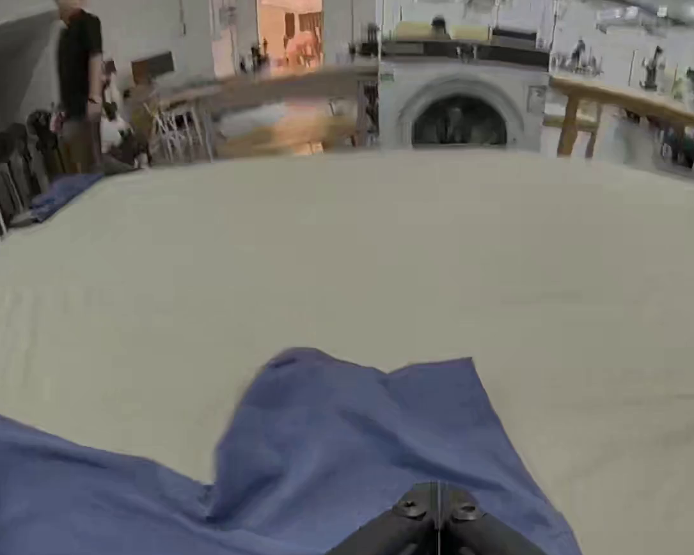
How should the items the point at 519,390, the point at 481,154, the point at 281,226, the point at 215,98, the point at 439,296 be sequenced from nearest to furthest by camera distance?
the point at 519,390, the point at 439,296, the point at 281,226, the point at 481,154, the point at 215,98

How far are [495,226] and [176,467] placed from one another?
17.28 inches

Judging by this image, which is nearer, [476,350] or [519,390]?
[519,390]

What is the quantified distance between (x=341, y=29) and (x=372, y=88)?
4841 millimetres

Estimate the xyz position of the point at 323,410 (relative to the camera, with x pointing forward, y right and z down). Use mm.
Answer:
(232, -18, 87)

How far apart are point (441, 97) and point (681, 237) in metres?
0.947

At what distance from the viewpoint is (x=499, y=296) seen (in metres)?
0.328

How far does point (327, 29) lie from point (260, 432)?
6.342 metres

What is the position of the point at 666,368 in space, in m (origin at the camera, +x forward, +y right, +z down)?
(0.220, 0.271, 0.073)

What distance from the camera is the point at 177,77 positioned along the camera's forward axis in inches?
186.56

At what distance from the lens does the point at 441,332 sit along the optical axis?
0.973 feet

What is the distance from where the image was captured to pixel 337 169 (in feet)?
2.277

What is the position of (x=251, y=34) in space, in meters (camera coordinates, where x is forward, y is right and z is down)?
(5.306, -1.839, -4.074)

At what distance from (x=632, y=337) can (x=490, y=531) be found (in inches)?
11.32

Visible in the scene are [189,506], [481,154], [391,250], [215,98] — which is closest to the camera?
[189,506]

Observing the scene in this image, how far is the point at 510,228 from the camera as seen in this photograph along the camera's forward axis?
44.2 cm

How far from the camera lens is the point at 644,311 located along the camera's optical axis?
28.2cm

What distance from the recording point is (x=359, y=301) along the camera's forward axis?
34.4 centimetres

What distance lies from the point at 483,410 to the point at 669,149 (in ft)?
13.920

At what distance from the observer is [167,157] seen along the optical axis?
3.676 metres

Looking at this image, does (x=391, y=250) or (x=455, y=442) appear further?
(x=391, y=250)

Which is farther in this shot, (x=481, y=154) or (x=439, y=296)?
(x=481, y=154)

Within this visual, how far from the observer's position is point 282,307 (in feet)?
1.153
